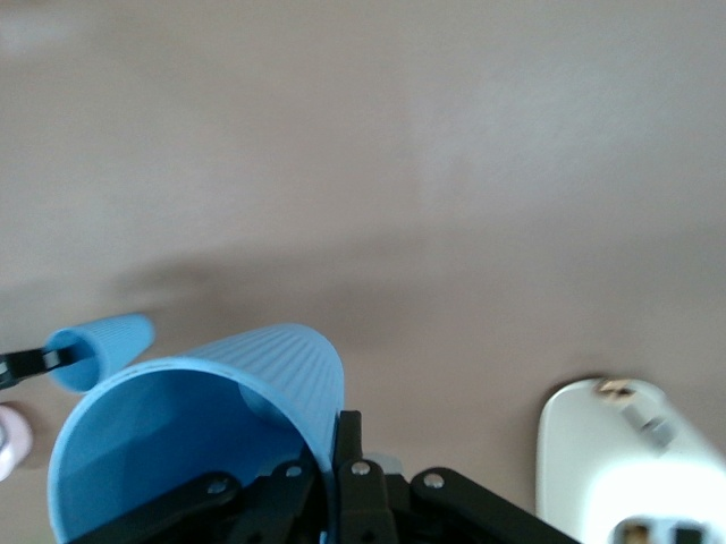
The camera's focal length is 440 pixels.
[INFO] depth to the spot at (234, 343): 0.155 metres
[INFO] the spot at (272, 287) depth value: 0.563 metres
[INFO] farther from camera (the spot at (534, 212) vs the spot at (70, 163)): the spot at (70, 163)
[INFO] depth to the spot at (255, 247): 0.555 metres
